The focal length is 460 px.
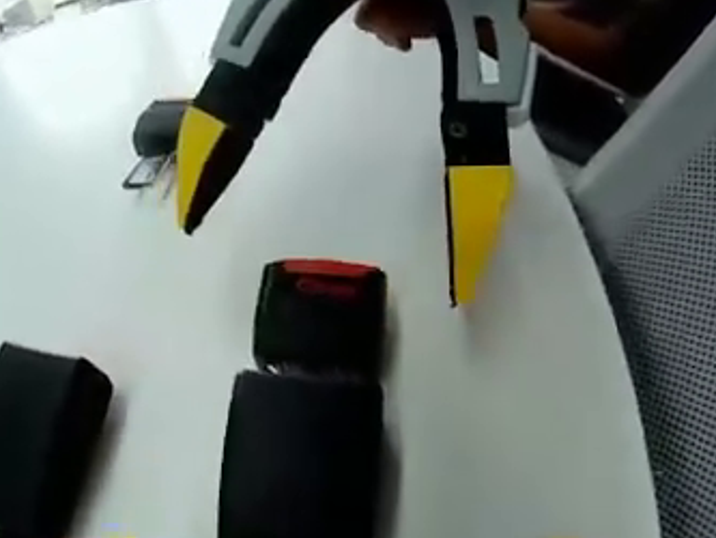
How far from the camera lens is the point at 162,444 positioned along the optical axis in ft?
0.49

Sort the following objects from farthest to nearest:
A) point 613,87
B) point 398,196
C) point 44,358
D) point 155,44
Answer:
point 613,87 → point 155,44 → point 398,196 → point 44,358

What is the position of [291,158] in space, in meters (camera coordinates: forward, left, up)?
(0.265, 0.039, 0.067)

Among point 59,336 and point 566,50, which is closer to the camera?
point 59,336

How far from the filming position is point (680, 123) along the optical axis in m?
0.20

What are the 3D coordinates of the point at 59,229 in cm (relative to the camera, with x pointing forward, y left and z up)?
(22.3, 17.2, 2.9)

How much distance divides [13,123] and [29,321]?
0.26 metres

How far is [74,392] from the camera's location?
0.13 meters

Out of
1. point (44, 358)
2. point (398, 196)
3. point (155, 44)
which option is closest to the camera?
point (44, 358)

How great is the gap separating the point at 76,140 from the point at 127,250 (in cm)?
14.6

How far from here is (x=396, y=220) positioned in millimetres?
235

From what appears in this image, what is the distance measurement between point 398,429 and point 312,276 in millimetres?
66

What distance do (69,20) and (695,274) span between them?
0.83 metres

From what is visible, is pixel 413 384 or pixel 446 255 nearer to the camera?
pixel 413 384

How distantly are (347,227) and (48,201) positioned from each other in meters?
0.19

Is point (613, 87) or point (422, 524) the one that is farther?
point (613, 87)

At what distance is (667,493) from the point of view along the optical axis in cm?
16.3

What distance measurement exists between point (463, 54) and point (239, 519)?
0.538 feet

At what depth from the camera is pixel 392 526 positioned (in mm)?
139

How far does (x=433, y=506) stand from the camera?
144 millimetres

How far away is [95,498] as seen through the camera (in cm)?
13.4

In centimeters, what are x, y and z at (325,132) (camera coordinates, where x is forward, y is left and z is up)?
(28.6, 2.0, 8.9)

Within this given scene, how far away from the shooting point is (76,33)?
485 mm
